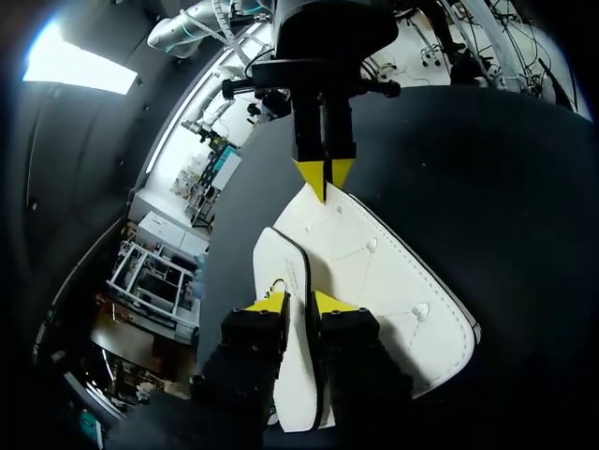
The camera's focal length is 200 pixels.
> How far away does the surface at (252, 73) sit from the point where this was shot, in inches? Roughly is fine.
Around 4 inches.
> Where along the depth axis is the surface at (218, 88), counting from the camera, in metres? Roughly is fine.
About 1.18 metres.
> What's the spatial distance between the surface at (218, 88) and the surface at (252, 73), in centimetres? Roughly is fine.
About 153 centimetres.
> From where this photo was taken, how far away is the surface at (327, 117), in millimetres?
The depth is 143 millimetres.
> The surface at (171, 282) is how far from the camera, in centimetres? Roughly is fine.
Maybe 343 centimetres.
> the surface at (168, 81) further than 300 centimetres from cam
yep
